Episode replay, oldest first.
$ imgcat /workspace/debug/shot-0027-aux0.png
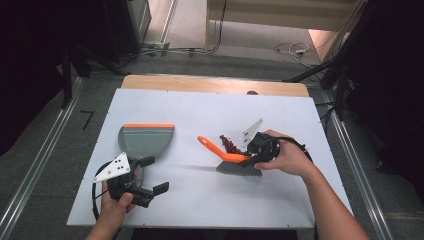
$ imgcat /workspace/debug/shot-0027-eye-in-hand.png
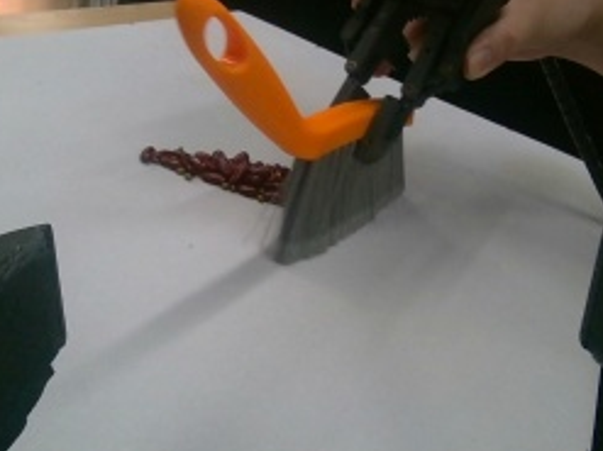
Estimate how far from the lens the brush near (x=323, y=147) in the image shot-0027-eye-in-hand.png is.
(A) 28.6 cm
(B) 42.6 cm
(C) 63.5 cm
(A)
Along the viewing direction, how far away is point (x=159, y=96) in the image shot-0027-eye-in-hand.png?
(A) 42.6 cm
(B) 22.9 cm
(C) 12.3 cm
(A)
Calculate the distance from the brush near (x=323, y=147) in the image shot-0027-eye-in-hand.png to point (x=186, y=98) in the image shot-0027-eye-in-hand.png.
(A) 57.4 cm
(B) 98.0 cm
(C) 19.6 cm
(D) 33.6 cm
(C)
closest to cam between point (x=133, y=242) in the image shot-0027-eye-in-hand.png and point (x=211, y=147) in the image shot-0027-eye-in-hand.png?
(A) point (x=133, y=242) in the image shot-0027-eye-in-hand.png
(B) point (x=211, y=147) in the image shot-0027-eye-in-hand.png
(A)
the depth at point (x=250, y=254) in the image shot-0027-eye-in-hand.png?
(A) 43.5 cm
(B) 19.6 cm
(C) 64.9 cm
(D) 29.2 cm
(D)
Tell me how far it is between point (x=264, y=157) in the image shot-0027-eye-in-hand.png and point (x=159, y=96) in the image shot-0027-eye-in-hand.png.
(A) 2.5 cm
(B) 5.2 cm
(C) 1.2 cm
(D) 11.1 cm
(D)
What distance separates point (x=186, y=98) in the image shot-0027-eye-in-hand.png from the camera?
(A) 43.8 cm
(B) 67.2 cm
(A)
